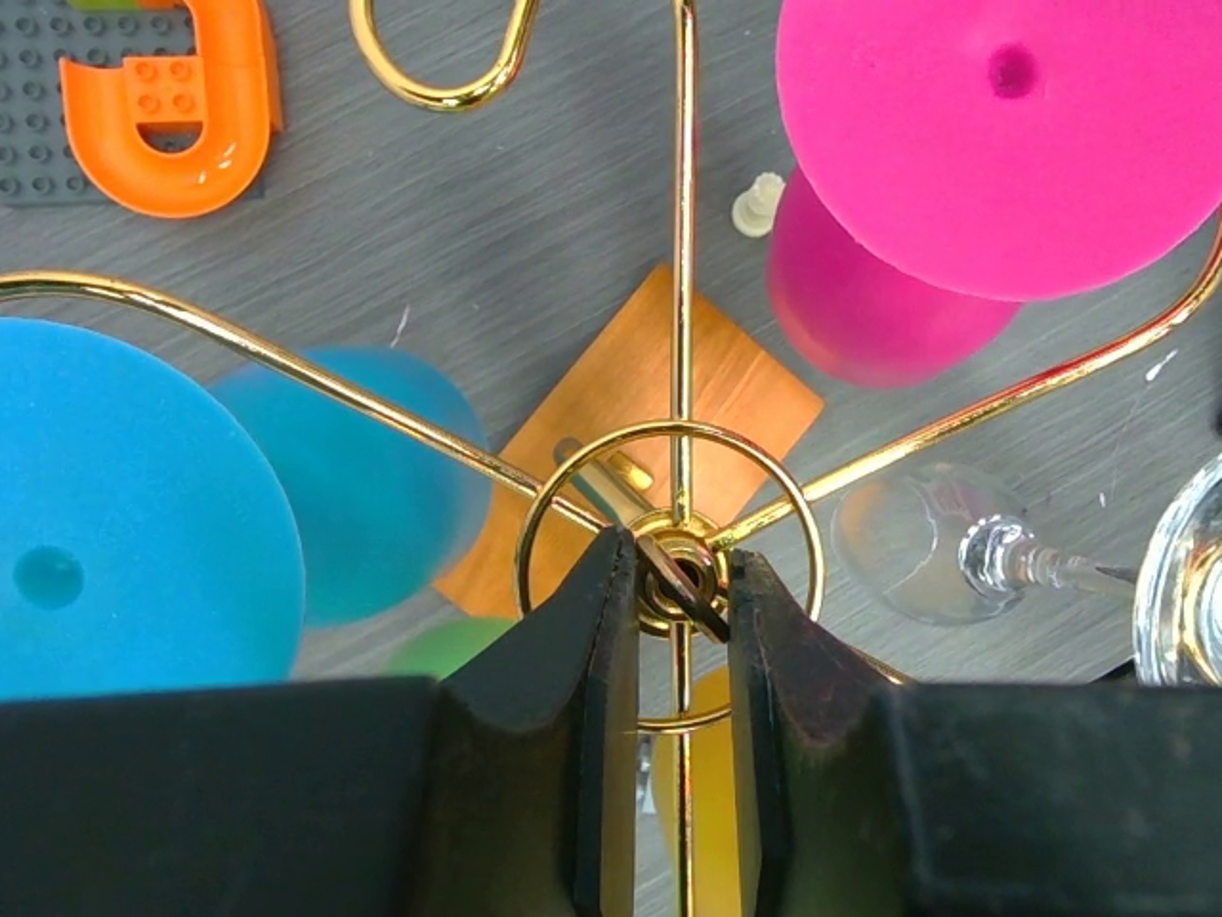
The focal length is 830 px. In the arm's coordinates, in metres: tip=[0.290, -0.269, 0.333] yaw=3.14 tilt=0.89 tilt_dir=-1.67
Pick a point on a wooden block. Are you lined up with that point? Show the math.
Wooden block: pixel (610, 392)
Where the gripper would land, going straight down: (689, 560)
Offset right in the image ≈ -0.013 m
Offset up in the image ≈ 0.058 m
Image right, in the arm's axes = (cos(yaw), sin(yaw)) = (cos(3.14), sin(3.14)) = (-1.000, 0.002)
Image up, in the arm's axes = (-sin(yaw), cos(yaw)) = (-0.002, -1.000)
Move = offset right × image right + offset up × image up = -0.013 × (-1.000, 0.002) + 0.058 × (-0.002, -1.000) = (0.013, -0.058) m
Goal = tip + move = (0.290, -0.269) + (0.013, -0.058) = (0.303, -0.327) m
Distance to move = √(0.013² + (-0.058)²) = 0.059 m
Lined up (within 0.02 m)? 0.059 ≥ 0.02, so no
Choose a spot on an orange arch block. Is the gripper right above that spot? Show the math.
Orange arch block: pixel (210, 90)
Where the gripper would land, going straight down: (689, 560)
Offset right in the image ≈ -0.213 m
Offset up in the image ≈ 0.209 m
Image right, in the arm's axes = (cos(yaw), sin(yaw)) = (cos(3.14), sin(3.14)) = (-1.000, 0.002)
Image up, in the arm's axes = (-sin(yaw), cos(yaw)) = (-0.002, -1.000)
Move = offset right × image right + offset up × image up = -0.213 × (-1.000, 0.002) + 0.209 × (-0.002, -1.000) = (0.213, -0.209) m
Goal = tip + move = (0.290, -0.269) + (0.213, -0.209) = (0.503, -0.478) m
Distance to move = √(0.213² + (-0.209)²) = 0.298 m
Lined up (within 0.02 m)? 0.298 ≥ 0.02, so no
